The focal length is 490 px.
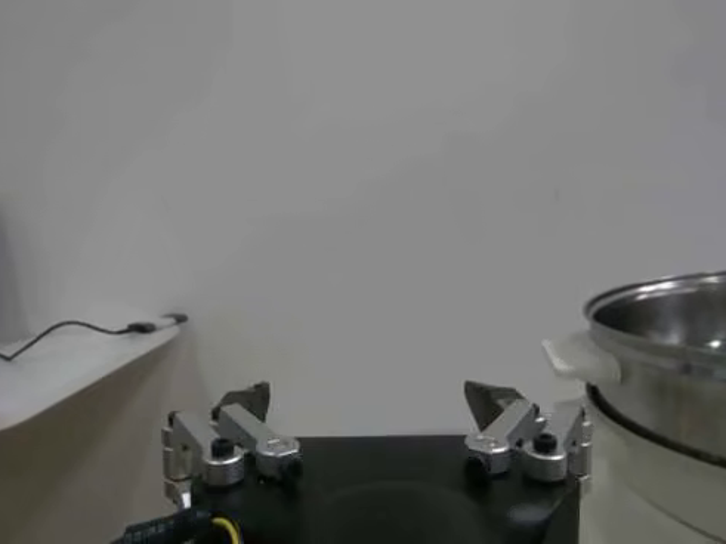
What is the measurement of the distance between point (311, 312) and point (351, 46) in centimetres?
36.9

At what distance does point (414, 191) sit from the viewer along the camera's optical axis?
2.196 ft

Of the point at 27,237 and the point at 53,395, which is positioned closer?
the point at 53,395

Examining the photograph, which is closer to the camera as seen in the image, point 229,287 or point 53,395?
point 53,395

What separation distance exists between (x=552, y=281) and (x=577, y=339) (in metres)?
0.267

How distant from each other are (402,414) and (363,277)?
20.9 cm

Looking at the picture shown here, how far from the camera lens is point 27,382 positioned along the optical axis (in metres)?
0.480

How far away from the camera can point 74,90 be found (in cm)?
69.5

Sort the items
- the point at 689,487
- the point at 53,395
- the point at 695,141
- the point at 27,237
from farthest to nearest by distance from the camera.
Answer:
the point at 27,237 → the point at 695,141 → the point at 53,395 → the point at 689,487

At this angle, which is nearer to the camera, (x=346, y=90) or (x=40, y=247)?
(x=346, y=90)

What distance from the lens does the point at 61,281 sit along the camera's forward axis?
72.7cm

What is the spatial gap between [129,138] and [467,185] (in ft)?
1.610

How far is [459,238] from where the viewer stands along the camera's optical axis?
671 millimetres

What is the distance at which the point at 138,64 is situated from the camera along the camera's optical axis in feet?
2.241

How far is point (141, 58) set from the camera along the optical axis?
0.682 m

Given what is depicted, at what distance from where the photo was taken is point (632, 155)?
640 mm

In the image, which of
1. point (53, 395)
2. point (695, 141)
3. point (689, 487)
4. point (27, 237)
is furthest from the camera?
point (27, 237)

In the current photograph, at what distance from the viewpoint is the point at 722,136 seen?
62.8 centimetres

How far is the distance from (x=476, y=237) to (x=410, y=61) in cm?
25.1

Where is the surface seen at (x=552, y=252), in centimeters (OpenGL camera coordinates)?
(25.4, 2.7, -66.3)

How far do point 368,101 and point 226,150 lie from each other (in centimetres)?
21.1

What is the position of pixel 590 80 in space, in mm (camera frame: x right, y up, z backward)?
(292, 245, -634)

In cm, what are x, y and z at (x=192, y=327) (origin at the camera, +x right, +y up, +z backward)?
(-25.6, -8.3, -71.8)
